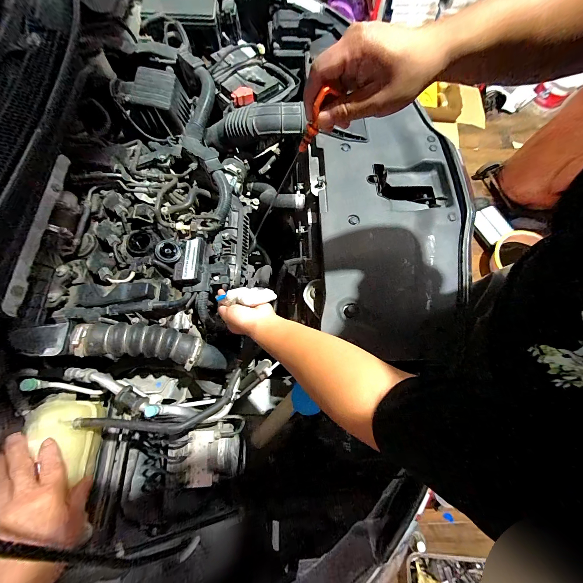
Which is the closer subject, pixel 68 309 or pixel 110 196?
pixel 68 309

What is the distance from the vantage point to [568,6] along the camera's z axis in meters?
0.22

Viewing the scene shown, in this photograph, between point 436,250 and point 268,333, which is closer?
point 268,333

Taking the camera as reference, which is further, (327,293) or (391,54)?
(327,293)

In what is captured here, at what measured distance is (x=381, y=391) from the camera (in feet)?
0.92

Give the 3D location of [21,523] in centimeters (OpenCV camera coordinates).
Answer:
(-29.2, 25.1, 27.8)

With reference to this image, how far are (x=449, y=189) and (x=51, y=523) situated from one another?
0.89 metres

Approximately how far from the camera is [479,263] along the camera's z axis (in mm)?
1375

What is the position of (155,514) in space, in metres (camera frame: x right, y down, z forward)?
(-0.248, 0.406, 0.468)

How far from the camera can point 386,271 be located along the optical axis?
0.56 metres

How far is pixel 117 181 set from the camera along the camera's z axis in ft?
1.90

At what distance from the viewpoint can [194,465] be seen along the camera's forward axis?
45.5cm

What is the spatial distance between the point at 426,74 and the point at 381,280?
1.212ft

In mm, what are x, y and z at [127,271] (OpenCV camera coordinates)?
(-357, -43, 560)

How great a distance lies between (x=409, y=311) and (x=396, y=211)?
0.24m

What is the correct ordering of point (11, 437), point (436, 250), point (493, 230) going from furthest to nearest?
1. point (493, 230)
2. point (436, 250)
3. point (11, 437)

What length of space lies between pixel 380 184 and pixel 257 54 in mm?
587

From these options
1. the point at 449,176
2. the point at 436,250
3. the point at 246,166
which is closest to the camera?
the point at 436,250

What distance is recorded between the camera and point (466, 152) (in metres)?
1.64

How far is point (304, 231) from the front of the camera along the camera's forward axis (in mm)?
644

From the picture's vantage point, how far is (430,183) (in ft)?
2.10

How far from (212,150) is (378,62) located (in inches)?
21.58

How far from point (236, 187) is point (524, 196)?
1537 mm
